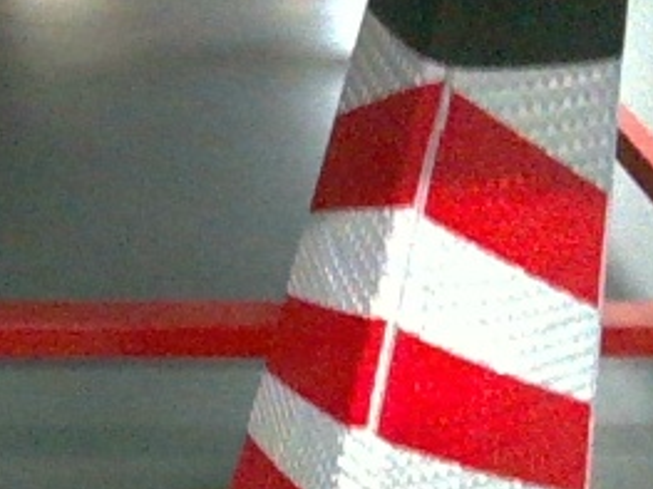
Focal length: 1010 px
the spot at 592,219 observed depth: 21.2 inches
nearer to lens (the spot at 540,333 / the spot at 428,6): the spot at 428,6
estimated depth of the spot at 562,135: 20.1 inches
